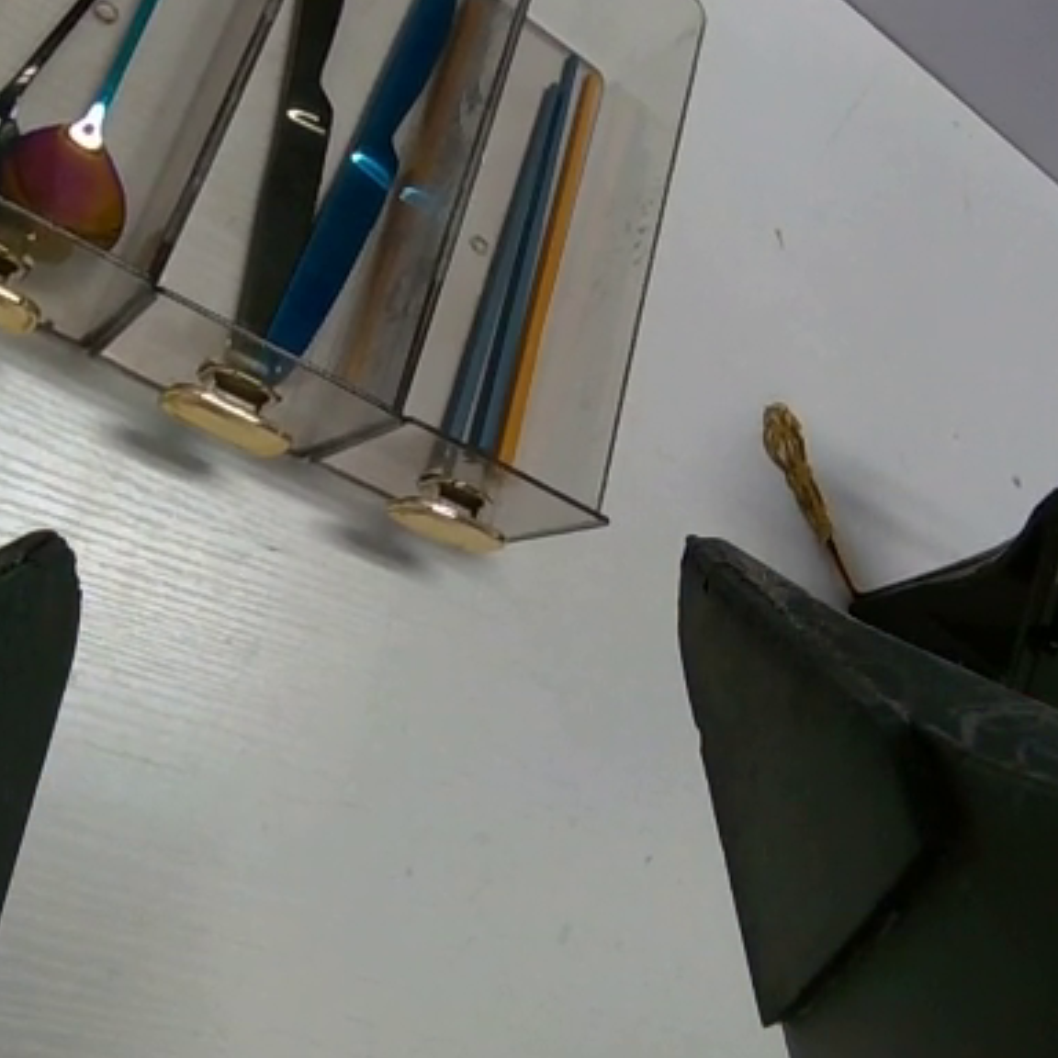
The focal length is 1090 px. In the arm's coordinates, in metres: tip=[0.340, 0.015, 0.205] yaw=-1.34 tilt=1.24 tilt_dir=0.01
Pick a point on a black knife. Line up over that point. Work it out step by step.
Black knife: pixel (312, 70)
Where the gripper would land: (22, 659)
Offset right in the picture: about 0.075 m
Offset up in the picture: about 0.213 m
Picture right, in the arm's axes = (cos(yaw), sin(yaw)) = (cos(-1.34), sin(-1.34)) = (0.229, -0.973)
Picture up, in the arm's axes = (-sin(yaw), cos(yaw)) = (0.973, 0.229)
Move = offset right * picture right + offset up * picture up = 0.075 * (0.229, -0.973) + 0.213 * (0.973, 0.229) = (0.224, -0.024) m
New position = tip + move = (0.340, 0.015) + (0.224, -0.024) = (0.564, -0.009) m
Length of the move = sqrt(0.224^2 + (-0.024)^2) = 0.225 m
Lined up to begin with (within 0.02 m)? 0.225 >= 0.02, so no
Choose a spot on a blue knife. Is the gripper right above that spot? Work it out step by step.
Blue knife: pixel (387, 125)
Where the gripper would land: (22, 659)
Offset right in the picture: about 0.106 m
Offset up in the picture: about 0.200 m
Picture right, in the arm's axes = (cos(yaw), sin(yaw)) = (cos(-1.34), sin(-1.34)) = (0.229, -0.973)
Picture up, in the arm's axes = (-sin(yaw), cos(yaw)) = (0.973, 0.229)
Move = offset right * picture right + offset up * picture up = 0.106 * (0.229, -0.973) + 0.200 * (0.973, 0.229) = (0.219, -0.057) m
New position = tip + move = (0.340, 0.015) + (0.219, -0.057) = (0.559, -0.042) m
Length of the move = sqrt(0.219^2 + (-0.057)^2) = 0.226 m
Lined up (within 0.02 m)? 0.226 >= 0.02, so no
